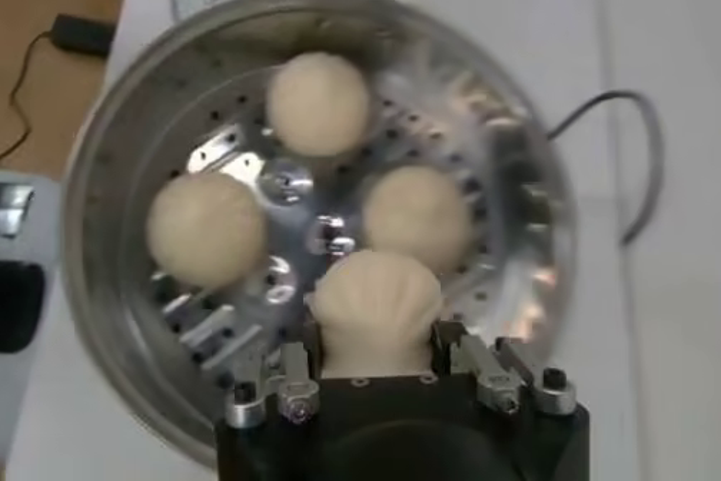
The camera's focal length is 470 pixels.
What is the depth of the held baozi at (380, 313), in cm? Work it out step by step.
Real span ≈ 6.3 cm
Opposite edges: (312, 313), (439, 313)
Apparent span = 439 - 312 = 127 px
Distance from the camera = focal length × real span / apparent span = 470 × 6.3 / 127 = 23.3 cm
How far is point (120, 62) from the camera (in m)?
0.529
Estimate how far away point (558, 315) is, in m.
0.291
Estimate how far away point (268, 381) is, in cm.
15.9
